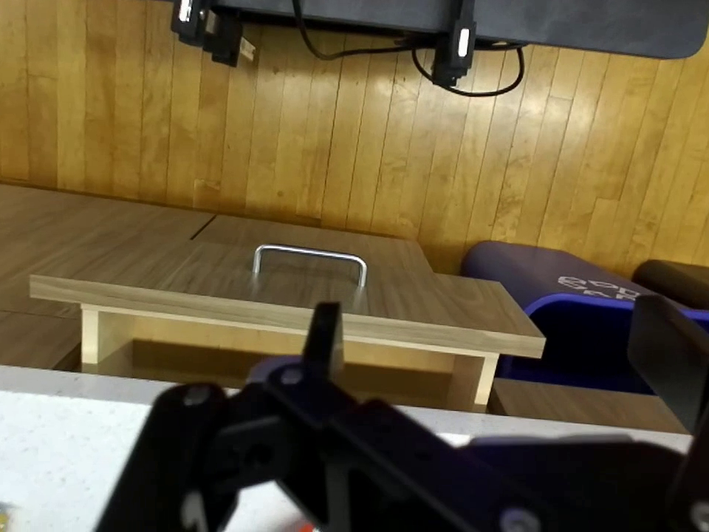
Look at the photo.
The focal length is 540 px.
Of the surface at (x=383, y=448) and the surface at (x=588, y=161), the one in front from the camera's view is the surface at (x=383, y=448).
The segment joining the surface at (x=402, y=217) and the surface at (x=676, y=383) has a length of one hundred thirteen centimetres.
The surface at (x=402, y=217) has a depth from the camera of one hundred twenty-five centimetres.
